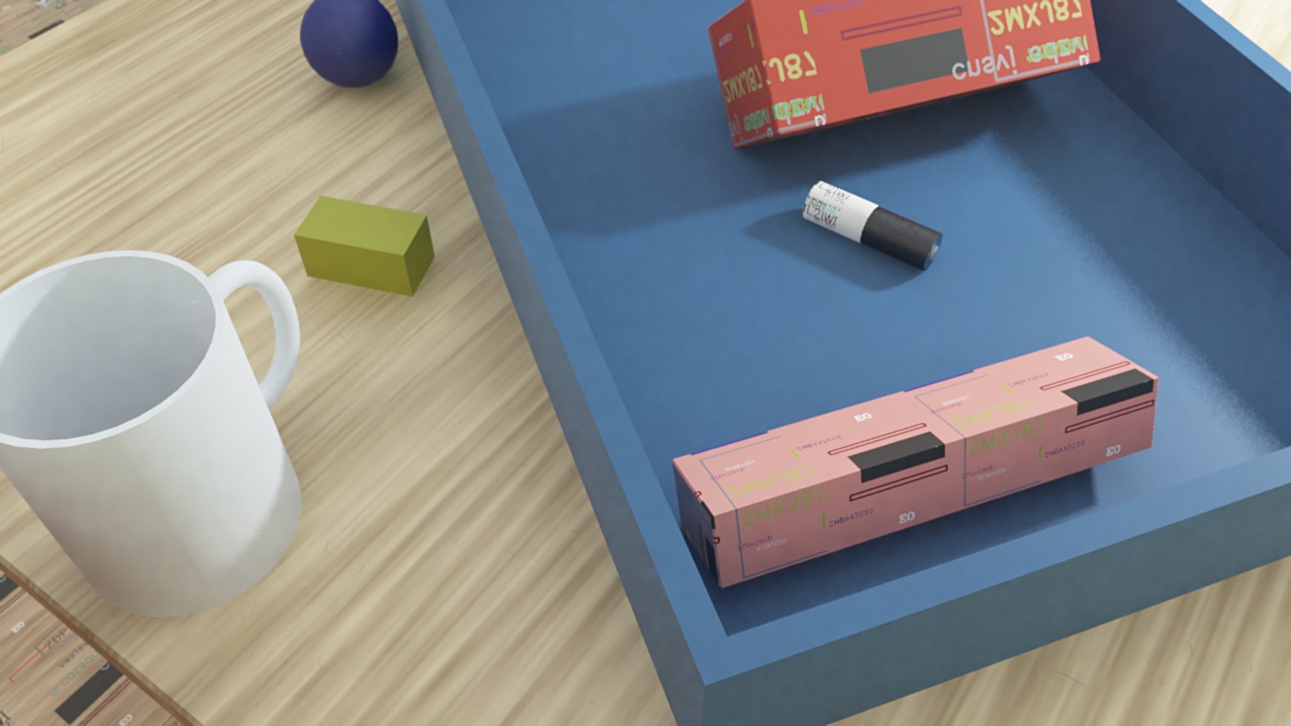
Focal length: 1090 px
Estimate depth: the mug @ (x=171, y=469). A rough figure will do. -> Around 38cm
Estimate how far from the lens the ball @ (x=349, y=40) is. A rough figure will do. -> Around 62cm
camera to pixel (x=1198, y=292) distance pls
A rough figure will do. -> Around 55cm
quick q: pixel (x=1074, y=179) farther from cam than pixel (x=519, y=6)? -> No
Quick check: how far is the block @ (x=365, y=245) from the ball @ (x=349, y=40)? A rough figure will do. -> Around 16cm
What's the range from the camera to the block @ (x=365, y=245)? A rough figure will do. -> Around 53cm
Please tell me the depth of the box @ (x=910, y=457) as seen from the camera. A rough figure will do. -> Around 43cm
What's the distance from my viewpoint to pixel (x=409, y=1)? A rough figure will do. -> Around 64cm
